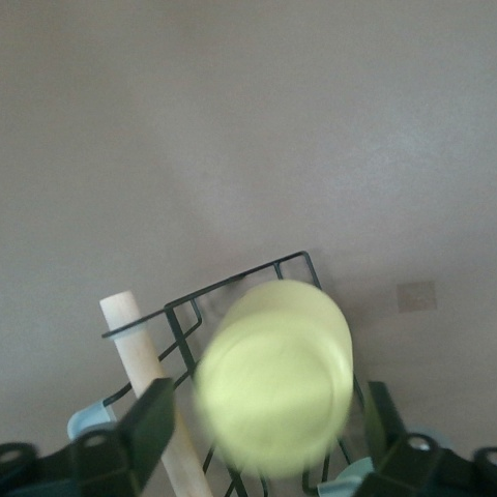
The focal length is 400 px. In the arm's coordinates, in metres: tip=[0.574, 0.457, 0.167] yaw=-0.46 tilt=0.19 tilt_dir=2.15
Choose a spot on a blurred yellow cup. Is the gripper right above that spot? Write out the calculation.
Blurred yellow cup: at (273, 378)
Where the gripper would land: (272, 395)
Gap right in the image ≈ 0.001 m
Gap up in the image ≈ 0.008 m
Image right, in the arm's axes = (cos(yaw), sin(yaw)) = (cos(-0.46), sin(-0.46)) = (0.896, -0.444)
Image up, in the arm's axes = (-sin(yaw), cos(yaw)) = (0.444, 0.896)
Move = gap right · image right + gap up · image up = 0.001 · (0.896, -0.444) + 0.008 · (0.444, 0.896) = (0.004, 0.007) m
Goal = tip + move = (0.574, 0.457) + (0.004, 0.007) = (0.578, 0.464) m
Distance to move = √(0.004² + 0.007²) = 0.008 m
Lined up (within 0.02 m)? 0.008 < 0.02, so yes
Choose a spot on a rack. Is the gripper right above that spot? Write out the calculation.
Rack: at (243, 282)
Where the gripper would land: (272, 395)
Gap right in the image ≈ -0.062 m
Gap up in the image ≈ 0.030 m
Image right, in the arm's axes = (cos(yaw), sin(yaw)) = (cos(-0.46), sin(-0.46)) = (0.896, -0.444)
Image up, in the arm's axes = (-sin(yaw), cos(yaw)) = (0.444, 0.896)
Move = gap right · image right + gap up · image up = -0.062 · (0.896, -0.444) + 0.030 · (0.444, 0.896) = (-0.042, 0.054) m
Goal = tip + move = (0.574, 0.457) + (-0.042, 0.054) = (0.532, 0.511) m
Distance to move = √((-0.042)² + 0.054²) = 0.068 m
Lined up (within 0.02 m)? 0.068 ≥ 0.02, so no
